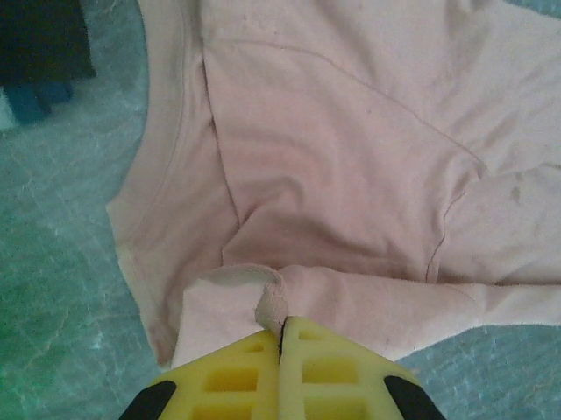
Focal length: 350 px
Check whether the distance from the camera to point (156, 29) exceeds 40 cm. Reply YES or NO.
NO
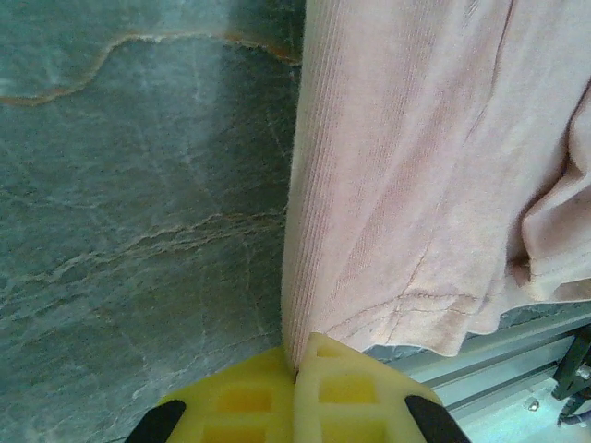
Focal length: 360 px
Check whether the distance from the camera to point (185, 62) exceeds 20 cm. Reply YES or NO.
NO
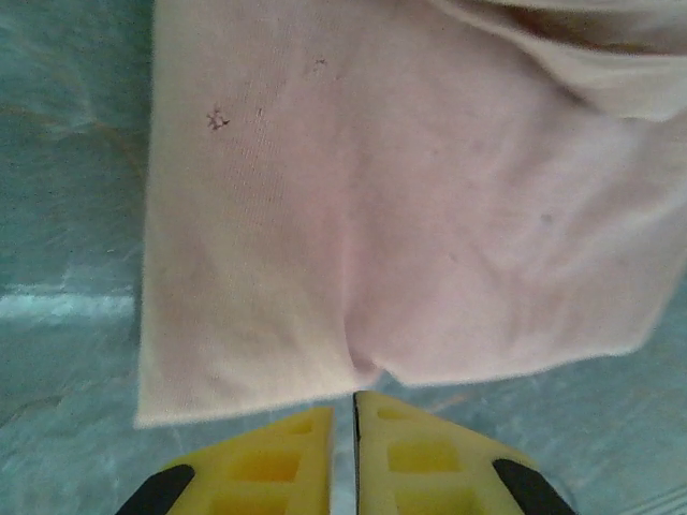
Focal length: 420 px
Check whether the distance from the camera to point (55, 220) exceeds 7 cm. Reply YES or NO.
YES
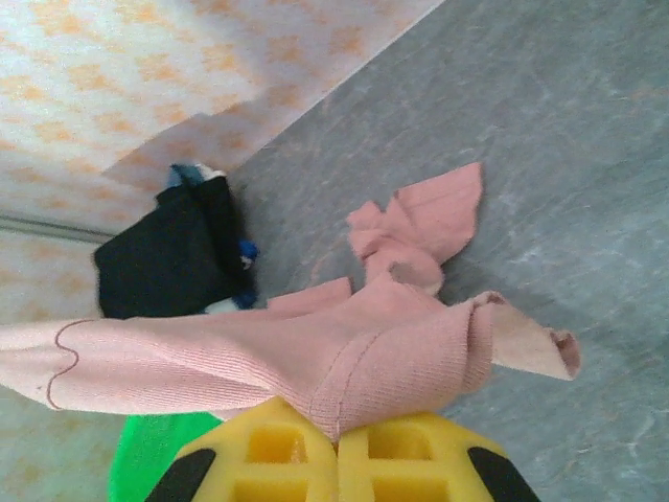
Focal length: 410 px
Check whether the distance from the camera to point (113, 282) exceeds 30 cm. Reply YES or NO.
YES
